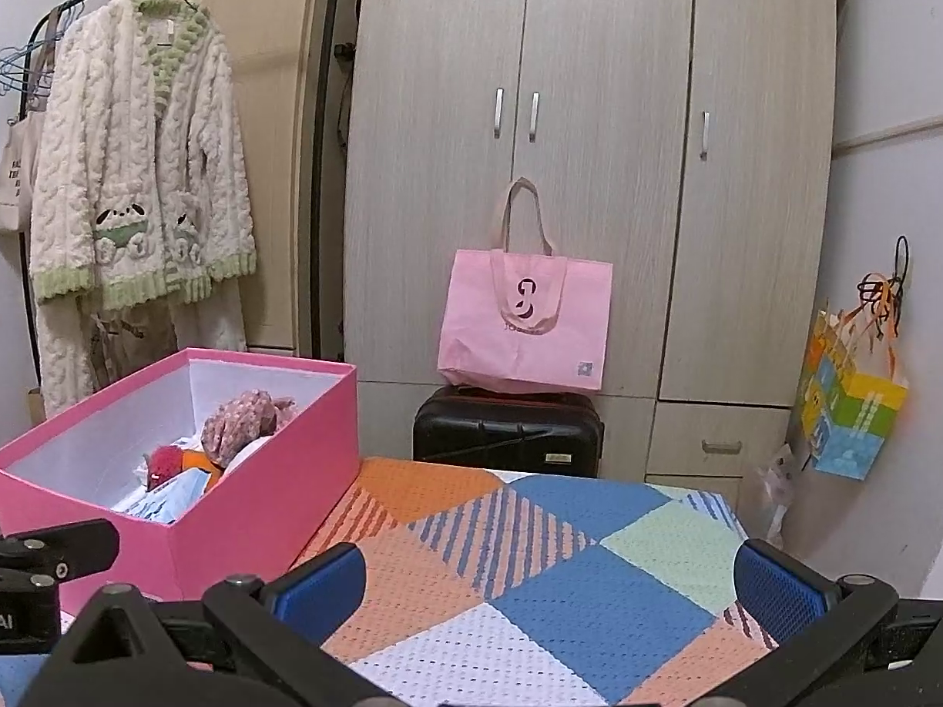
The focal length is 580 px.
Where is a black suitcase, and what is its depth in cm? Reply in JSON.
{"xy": [464, 427], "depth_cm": 105.2}
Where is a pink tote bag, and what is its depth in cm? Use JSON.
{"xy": [525, 326], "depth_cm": 108.6}
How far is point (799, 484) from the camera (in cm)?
124.8
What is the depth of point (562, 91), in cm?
103.4
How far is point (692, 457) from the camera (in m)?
1.339
